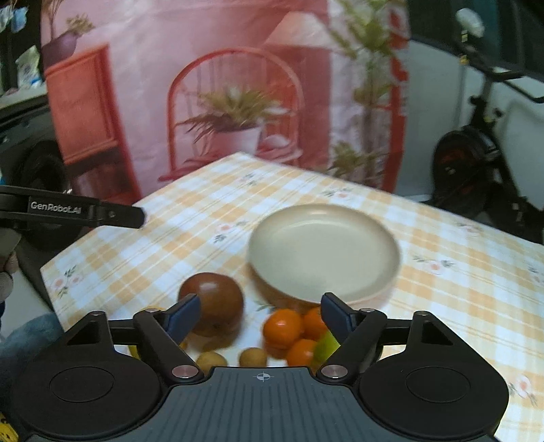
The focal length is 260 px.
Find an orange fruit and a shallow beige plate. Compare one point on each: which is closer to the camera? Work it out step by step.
Orange fruit: pixel (282, 329), depth: about 21.6 cm
Shallow beige plate: pixel (308, 251), depth: about 33.6 cm
Comparison: 21.6 < 33.6
Closer to the camera: orange fruit
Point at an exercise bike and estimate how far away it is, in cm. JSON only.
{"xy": [473, 178], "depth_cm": 90.9}
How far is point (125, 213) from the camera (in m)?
0.183
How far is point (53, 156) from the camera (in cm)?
80.0
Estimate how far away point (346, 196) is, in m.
0.466
